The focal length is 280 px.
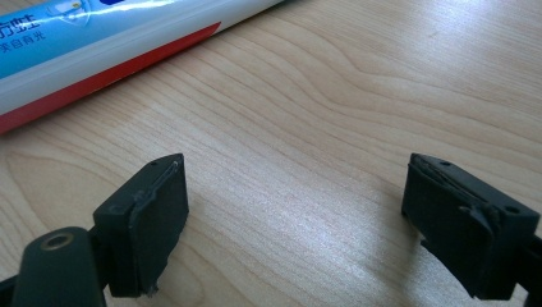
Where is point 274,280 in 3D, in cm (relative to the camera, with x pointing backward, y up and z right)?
(-9.3, -4.3, 0.1)

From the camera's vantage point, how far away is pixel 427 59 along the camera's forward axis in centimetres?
14.0

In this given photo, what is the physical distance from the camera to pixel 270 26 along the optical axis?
0.153m

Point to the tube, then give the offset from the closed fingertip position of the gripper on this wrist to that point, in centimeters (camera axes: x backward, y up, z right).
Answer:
(96, 44), offset (0.0, 5.1, -8.0)

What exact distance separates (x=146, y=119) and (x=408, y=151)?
114 millimetres

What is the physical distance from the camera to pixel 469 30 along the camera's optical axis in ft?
0.494

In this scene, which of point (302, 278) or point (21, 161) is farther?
point (21, 161)

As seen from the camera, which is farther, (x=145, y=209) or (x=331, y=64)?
(x=331, y=64)

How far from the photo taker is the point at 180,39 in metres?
0.131

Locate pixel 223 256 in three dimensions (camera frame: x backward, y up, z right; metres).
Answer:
(-0.096, -0.036, -0.016)

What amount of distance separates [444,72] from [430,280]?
99 mm

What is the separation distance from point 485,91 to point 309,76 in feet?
0.271

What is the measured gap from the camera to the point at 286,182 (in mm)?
109

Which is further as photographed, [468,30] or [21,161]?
[468,30]

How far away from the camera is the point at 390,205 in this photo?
0.343ft

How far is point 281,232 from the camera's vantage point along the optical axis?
100mm

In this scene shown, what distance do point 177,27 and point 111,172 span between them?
2.76 inches

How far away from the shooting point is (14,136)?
0.120 meters
